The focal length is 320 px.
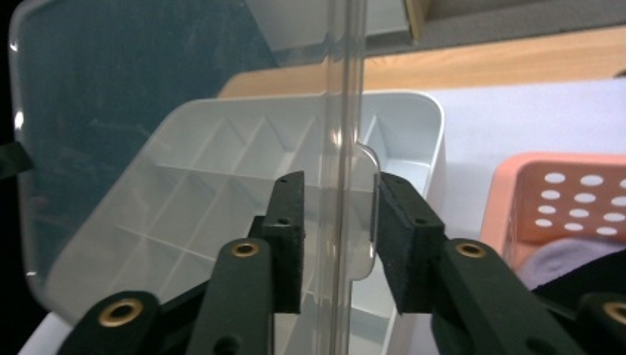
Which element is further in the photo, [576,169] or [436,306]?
[576,169]

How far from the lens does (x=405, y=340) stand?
0.613 feet

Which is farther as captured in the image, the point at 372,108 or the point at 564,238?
the point at 372,108

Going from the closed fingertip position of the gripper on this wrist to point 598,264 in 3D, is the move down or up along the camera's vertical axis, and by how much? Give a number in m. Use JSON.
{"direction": "down", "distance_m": 0.035}

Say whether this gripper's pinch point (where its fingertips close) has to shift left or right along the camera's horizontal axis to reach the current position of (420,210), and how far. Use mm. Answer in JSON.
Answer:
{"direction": "right", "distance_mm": 19}

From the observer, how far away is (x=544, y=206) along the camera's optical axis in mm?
189

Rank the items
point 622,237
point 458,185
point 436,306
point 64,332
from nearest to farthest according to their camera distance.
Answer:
point 436,306 → point 622,237 → point 458,185 → point 64,332

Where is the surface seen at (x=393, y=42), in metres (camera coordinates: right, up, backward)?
(0.362, 0.601, -1.411)

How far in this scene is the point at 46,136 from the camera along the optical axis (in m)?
0.260

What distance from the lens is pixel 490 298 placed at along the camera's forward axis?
0.055 meters

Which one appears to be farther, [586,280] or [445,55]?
[445,55]

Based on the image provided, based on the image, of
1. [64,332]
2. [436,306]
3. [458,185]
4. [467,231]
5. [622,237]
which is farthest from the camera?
[64,332]

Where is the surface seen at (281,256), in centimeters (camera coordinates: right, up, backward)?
(-0.7, -1.9, -7.6)

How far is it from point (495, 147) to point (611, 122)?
81 mm

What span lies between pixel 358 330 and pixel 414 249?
0.570ft

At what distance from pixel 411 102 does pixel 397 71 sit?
18.5 centimetres

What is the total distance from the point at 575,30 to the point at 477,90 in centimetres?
111.7

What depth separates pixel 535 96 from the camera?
286 millimetres

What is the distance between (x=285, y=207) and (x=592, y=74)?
1.169ft

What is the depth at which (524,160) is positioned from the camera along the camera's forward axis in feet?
0.550

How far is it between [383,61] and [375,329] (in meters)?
0.344

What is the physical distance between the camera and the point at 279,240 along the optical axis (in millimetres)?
76

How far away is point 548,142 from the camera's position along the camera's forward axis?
0.840 ft

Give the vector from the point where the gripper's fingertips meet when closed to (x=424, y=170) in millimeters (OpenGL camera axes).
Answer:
(90, 15, -170)

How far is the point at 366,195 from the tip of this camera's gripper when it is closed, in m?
0.016

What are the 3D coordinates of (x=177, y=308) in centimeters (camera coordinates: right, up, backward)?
(-2.7, -2.6, -6.3)

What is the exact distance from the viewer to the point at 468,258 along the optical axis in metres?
0.066
